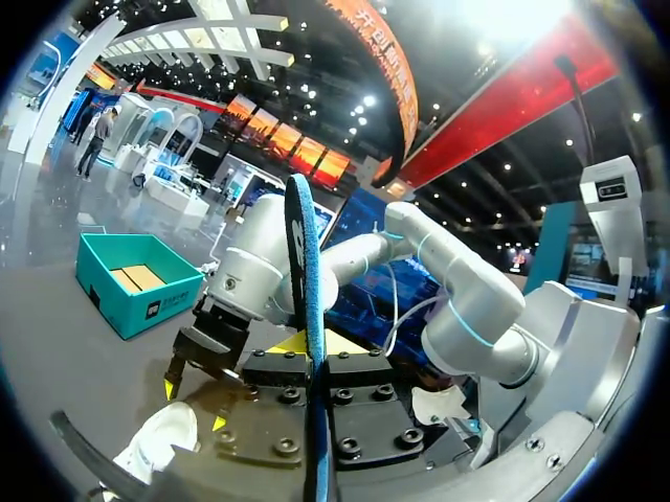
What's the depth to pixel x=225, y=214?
5947 millimetres
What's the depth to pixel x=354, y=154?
6535 millimetres
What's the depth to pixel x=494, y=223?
5906 millimetres
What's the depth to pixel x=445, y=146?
4276 millimetres
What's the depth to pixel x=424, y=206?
7019 millimetres
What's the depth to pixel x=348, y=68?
3686 millimetres
